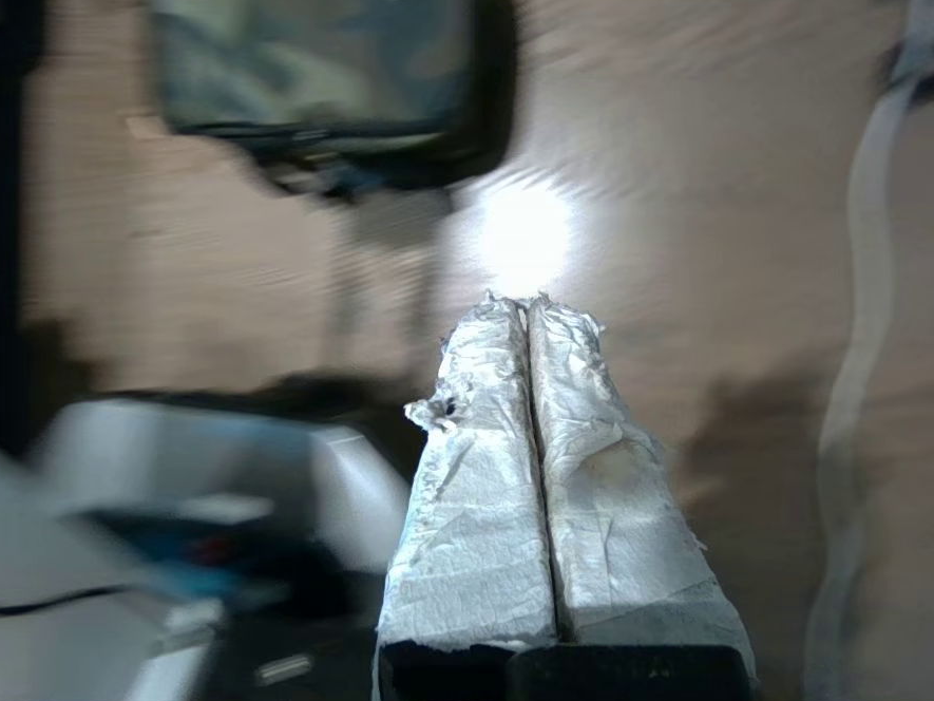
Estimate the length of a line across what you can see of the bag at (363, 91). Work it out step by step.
Real size ~ 36.7 cm
Opposite edges: (153, 91), (517, 91)
Size in the image = 517 - 153 = 364 px
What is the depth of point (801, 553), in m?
0.734
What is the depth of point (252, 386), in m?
0.838
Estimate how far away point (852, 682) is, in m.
0.744
